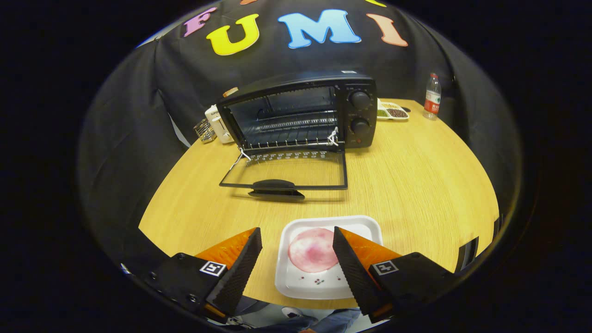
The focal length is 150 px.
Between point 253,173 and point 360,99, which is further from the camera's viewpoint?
point 253,173

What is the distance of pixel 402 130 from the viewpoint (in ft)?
1.184

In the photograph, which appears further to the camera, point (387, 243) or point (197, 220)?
point (197, 220)

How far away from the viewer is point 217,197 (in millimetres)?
315

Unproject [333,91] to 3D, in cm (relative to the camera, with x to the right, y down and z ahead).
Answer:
(5.9, -15.7, 22.7)

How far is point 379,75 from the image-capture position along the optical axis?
51.7cm

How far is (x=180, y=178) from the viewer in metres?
0.427

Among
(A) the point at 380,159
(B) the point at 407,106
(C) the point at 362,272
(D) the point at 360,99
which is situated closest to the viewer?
(C) the point at 362,272

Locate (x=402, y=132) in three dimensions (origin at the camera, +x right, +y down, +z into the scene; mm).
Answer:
(303, -124, 354)

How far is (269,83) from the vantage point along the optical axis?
0.831 ft

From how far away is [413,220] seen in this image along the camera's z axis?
0.582 ft

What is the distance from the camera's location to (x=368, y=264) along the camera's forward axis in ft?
0.231

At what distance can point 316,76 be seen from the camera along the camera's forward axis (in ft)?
0.747

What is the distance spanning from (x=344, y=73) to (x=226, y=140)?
435 mm

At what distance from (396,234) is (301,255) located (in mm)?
148

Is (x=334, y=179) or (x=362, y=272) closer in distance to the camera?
(x=362, y=272)

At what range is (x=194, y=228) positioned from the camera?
24.8 centimetres

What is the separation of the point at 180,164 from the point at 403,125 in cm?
91.2

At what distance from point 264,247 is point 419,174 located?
0.338 m

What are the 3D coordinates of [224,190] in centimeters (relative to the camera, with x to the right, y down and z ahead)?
(-18.5, 6.0, 32.8)

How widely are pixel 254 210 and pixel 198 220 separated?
0.515 ft

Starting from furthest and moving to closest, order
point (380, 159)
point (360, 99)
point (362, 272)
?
point (380, 159)
point (360, 99)
point (362, 272)

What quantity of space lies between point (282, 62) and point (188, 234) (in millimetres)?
829
